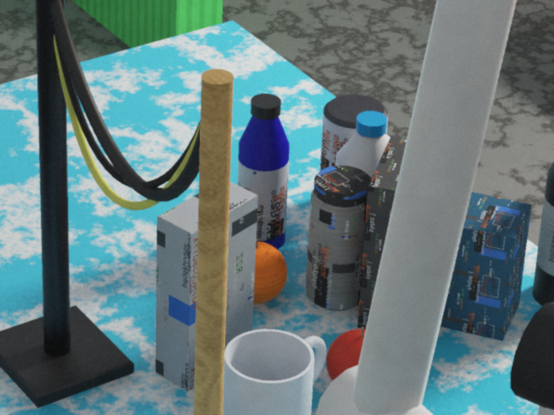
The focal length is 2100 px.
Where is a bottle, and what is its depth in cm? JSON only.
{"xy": [266, 167], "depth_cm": 207.5}
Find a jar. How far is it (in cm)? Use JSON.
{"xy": [337, 237], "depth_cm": 199.7}
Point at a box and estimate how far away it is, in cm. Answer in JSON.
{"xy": [488, 267], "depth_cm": 198.0}
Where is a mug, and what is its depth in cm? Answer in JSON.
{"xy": [271, 365], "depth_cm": 190.4}
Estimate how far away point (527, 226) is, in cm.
201.1
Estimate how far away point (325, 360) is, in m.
1.92
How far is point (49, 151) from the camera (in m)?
1.83
